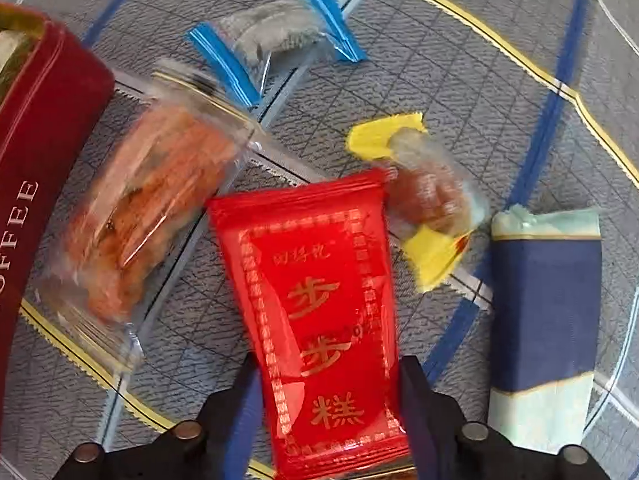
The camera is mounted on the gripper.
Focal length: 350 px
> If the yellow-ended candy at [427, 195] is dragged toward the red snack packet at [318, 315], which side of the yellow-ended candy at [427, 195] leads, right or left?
Left
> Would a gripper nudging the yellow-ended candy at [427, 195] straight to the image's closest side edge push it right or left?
Right
